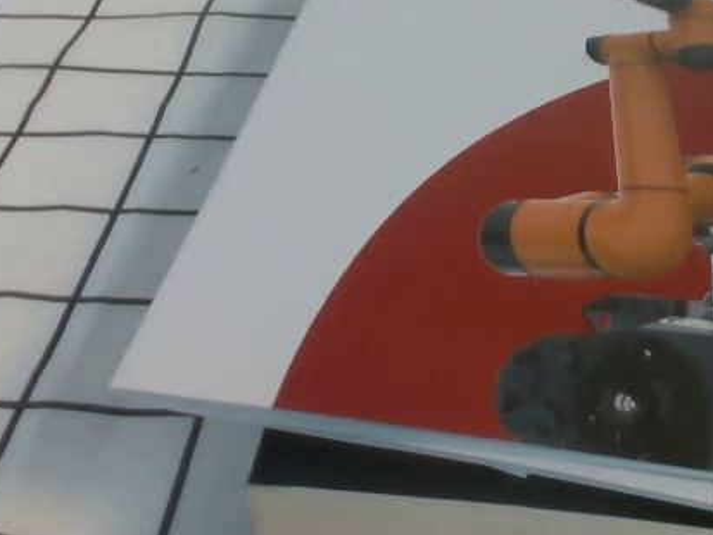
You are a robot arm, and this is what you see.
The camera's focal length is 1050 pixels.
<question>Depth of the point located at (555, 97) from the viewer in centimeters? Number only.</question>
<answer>27.5</answer>
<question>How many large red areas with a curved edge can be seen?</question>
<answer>There is one large red area with a curved edge.</answer>
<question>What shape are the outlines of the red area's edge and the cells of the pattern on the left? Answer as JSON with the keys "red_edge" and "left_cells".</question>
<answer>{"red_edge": "curved arc", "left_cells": "four-sided"}</answer>
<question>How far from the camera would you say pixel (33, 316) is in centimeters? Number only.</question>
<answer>31.4</answer>
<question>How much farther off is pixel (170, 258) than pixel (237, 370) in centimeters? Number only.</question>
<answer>10.5</answer>
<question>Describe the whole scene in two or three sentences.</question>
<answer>A flat white panel with a large red curved area lies at an angle, showing an orange robot arm with black parts. On the left is a pale surface crossed by a grid of dark lines. Below the panel's edge there is a black band above a cream-coloured area.</answer>
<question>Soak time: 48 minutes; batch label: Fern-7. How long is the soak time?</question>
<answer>48 minutes</answer>
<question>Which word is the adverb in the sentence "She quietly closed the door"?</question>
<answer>Quietly</answer>
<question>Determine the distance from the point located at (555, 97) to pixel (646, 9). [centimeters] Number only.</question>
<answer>5.2</answer>
